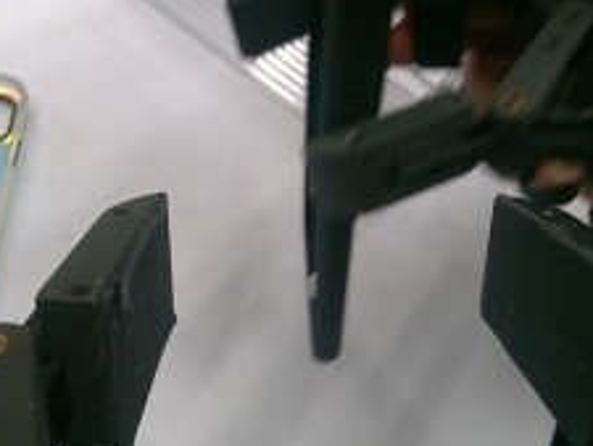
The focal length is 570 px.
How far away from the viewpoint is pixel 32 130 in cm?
27.7

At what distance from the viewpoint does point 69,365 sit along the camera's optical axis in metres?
0.071

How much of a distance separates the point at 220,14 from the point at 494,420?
295 millimetres

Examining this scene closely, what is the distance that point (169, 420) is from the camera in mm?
230

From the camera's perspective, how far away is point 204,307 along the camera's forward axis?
0.863ft

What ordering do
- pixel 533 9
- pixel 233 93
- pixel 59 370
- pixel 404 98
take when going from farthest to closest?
pixel 404 98
pixel 233 93
pixel 533 9
pixel 59 370

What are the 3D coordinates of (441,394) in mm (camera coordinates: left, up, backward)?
(-72, -86, -289)

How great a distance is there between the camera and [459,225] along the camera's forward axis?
0.361m

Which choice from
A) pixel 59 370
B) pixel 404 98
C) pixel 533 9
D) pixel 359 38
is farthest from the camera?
pixel 404 98

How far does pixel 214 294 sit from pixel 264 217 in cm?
5.6

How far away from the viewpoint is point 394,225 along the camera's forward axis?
1.111 feet

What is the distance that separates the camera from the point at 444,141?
0.131 metres

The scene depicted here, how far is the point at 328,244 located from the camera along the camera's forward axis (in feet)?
0.535

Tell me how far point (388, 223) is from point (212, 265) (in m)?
0.115

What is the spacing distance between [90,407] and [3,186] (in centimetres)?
21.6

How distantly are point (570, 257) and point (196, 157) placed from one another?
24.6cm

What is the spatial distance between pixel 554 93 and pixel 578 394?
81mm

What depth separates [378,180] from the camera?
0.431ft

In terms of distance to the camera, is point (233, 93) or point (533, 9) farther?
point (233, 93)

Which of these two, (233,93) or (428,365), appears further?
(233,93)

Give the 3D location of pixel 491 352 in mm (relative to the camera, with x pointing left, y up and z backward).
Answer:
(-106, -71, -316)

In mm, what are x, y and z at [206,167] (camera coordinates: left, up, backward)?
(49, 30, -308)
